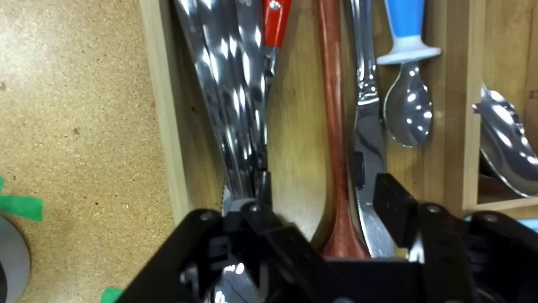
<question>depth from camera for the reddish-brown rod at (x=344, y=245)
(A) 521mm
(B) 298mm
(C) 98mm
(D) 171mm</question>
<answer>(D)</answer>
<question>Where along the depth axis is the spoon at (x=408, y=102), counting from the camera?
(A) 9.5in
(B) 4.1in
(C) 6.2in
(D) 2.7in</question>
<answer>(C)</answer>
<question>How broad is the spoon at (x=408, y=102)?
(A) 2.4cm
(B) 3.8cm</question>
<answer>(A)</answer>
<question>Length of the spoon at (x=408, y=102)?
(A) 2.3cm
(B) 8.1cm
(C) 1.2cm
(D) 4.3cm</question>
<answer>(D)</answer>
